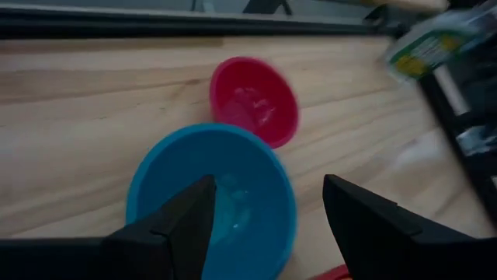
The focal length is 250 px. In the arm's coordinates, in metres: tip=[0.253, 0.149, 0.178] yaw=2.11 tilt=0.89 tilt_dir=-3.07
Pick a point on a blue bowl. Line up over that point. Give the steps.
Blue bowl: at (214, 148)
Spot straight below the gripper: (174, 225)
Offset right in the picture: about 0.021 m
Offset up in the picture: about 0.070 m
Picture right, in the arm's axes = (cos(yaw), sin(yaw)) = (cos(2.11), sin(2.11)) = (-0.513, 0.858)
Picture up, in the arm's axes = (-sin(yaw), cos(yaw)) = (-0.858, -0.513)
Move = offset right * picture right + offset up * picture up = 0.021 * (-0.513, 0.858) + 0.070 * (-0.858, -0.513) = (-0.071, -0.018) m
Goal = tip + move = (0.253, 0.149) + (-0.071, -0.018) = (0.182, 0.131) m
Distance to move = sqrt((-0.071)^2 + (-0.018)^2) = 0.073 m
Lined up before moving (within 0.02 m)? 0.073 >= 0.02, so no
